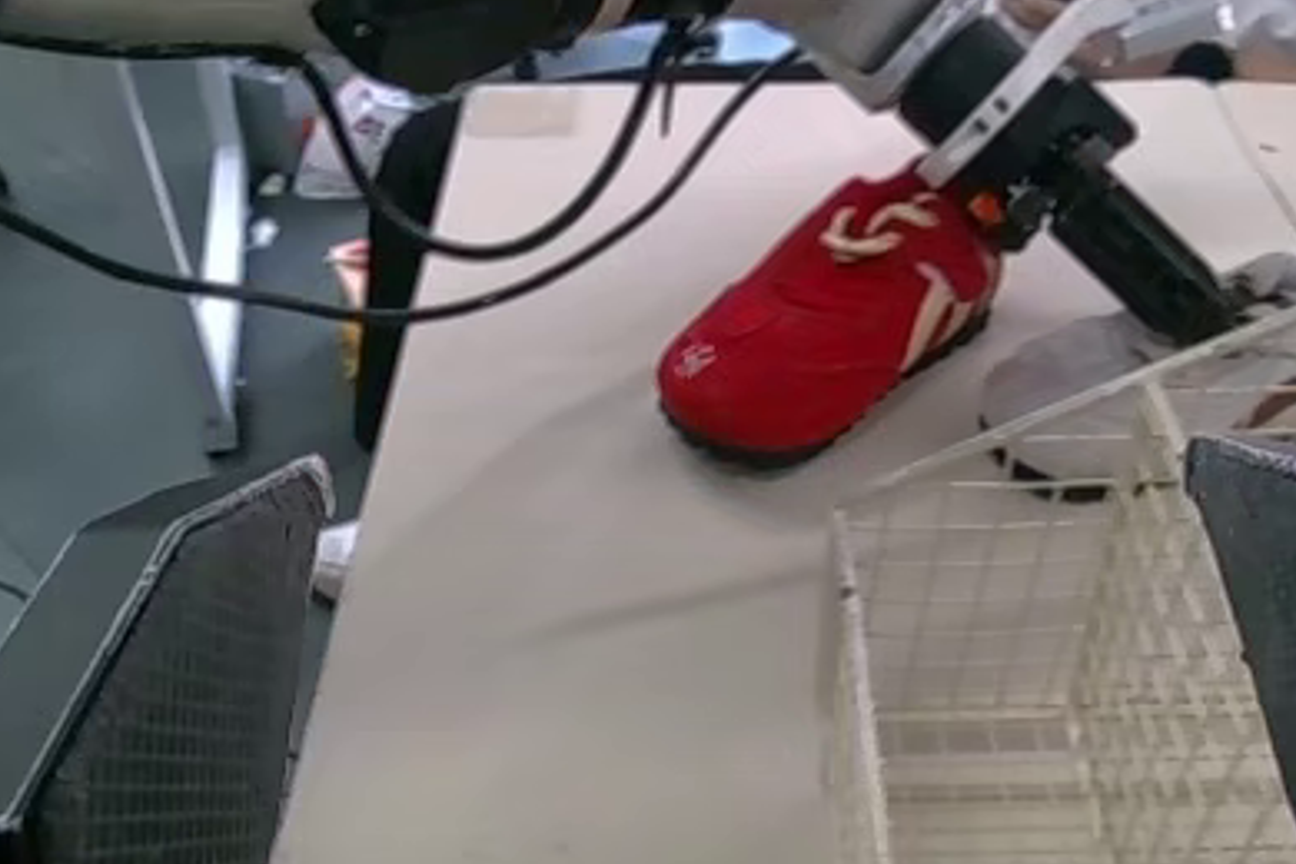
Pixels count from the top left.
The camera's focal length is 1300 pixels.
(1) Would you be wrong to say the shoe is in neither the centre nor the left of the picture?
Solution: no
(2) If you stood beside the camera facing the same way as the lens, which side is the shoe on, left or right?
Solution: right
